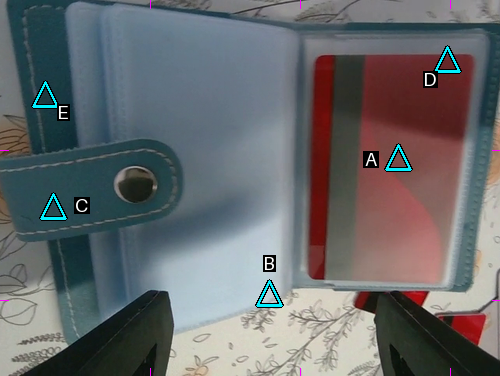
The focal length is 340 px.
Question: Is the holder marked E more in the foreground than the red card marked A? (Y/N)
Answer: Y.

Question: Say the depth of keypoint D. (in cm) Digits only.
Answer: 11.0

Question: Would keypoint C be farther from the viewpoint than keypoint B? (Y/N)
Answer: N.

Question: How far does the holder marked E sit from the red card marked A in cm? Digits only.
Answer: 11.2

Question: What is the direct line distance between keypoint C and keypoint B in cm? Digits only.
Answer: 7.6

